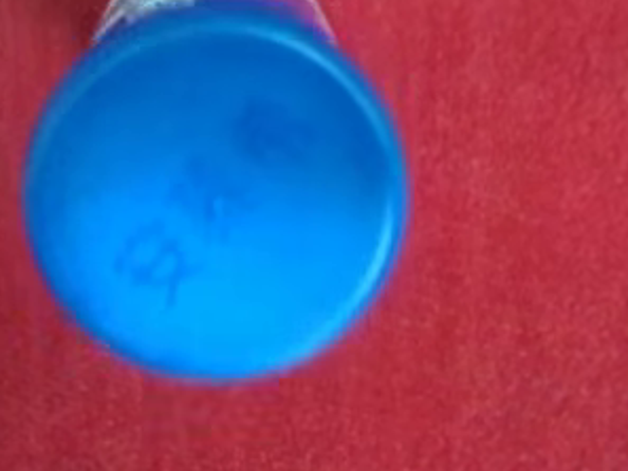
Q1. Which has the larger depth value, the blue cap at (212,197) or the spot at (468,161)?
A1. spot at (468,161)

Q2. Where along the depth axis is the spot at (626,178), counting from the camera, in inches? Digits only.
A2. 14.2

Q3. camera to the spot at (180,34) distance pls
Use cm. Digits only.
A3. 16.3

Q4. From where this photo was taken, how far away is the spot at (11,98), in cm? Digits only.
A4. 34.3

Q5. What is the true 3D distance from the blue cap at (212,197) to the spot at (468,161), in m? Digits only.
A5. 0.200

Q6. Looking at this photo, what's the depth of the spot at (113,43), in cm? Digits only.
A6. 16.5

